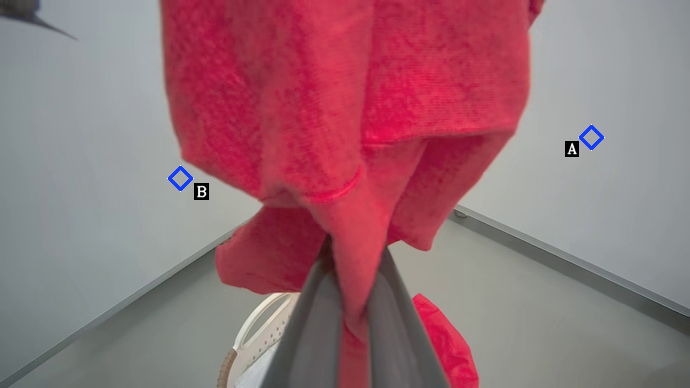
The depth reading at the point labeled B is 0.479 metres.
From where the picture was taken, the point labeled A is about 0.427 metres away.
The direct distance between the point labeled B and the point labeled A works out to 0.716 metres.
